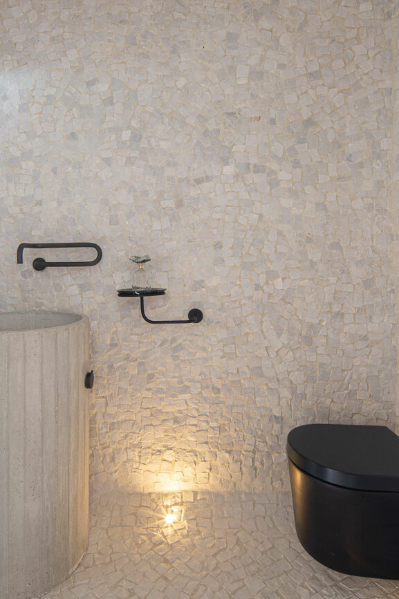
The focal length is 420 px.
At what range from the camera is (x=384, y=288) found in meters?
1.68

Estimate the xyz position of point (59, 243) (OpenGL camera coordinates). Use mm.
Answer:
(-545, 217, -1660)

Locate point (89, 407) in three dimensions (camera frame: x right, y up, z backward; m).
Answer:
(-0.41, -0.41, -1.58)

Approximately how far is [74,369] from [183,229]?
0.70 m

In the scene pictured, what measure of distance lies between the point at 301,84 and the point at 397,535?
1.60 meters

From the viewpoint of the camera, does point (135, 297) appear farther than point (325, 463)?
Yes

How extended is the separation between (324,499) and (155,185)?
4.19ft

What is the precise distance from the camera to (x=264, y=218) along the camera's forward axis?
169cm

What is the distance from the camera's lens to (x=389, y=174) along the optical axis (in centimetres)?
167

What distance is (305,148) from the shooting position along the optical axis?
1.68 meters

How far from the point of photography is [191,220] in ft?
5.59

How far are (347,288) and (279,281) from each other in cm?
28

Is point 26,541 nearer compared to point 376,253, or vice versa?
point 26,541

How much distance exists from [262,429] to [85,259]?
1.01 meters

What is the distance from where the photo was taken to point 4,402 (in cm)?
123

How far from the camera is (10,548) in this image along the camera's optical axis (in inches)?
48.8

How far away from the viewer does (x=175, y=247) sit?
1709 mm

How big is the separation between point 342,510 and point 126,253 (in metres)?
1.18

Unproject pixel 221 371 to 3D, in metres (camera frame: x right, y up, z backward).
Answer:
(0.09, -0.30, -1.72)

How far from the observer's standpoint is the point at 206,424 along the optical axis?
172 centimetres
